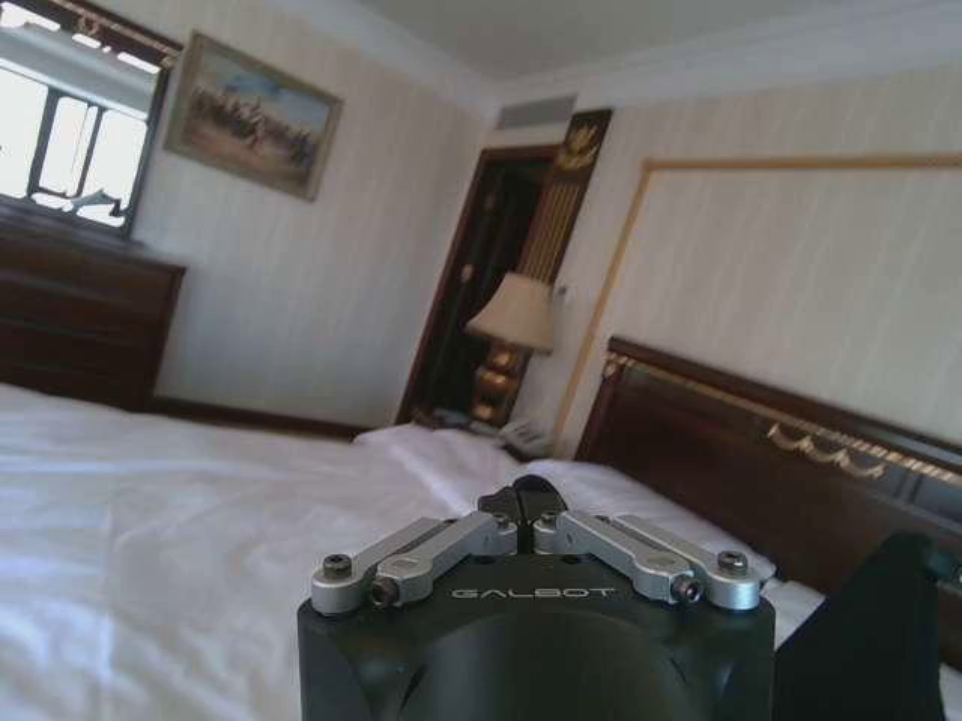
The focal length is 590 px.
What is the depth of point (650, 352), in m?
2.411
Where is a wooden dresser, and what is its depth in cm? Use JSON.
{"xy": [84, 307], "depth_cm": 264.1}
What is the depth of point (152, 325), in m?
2.804
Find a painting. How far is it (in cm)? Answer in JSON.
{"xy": [248, 119], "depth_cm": 319.5}
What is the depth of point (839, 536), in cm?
175.1
